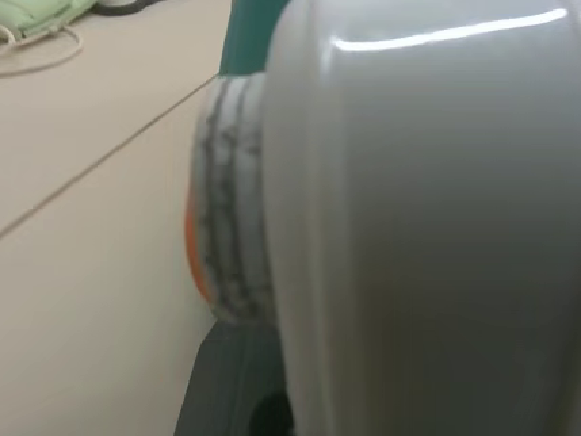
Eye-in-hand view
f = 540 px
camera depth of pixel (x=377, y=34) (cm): 8.1
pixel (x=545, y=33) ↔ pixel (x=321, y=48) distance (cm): 3.4
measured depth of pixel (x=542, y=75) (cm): 7.3
